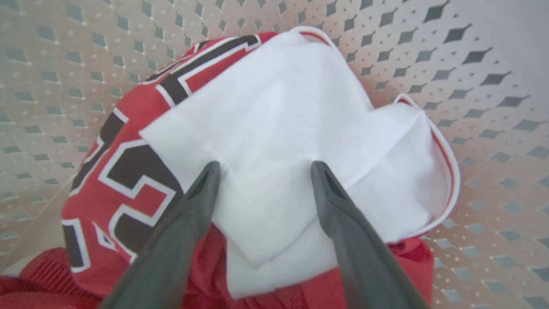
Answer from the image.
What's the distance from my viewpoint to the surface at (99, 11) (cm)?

~9.7 cm

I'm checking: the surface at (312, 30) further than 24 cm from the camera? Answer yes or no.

no

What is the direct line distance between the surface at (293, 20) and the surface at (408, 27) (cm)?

~6.4 cm

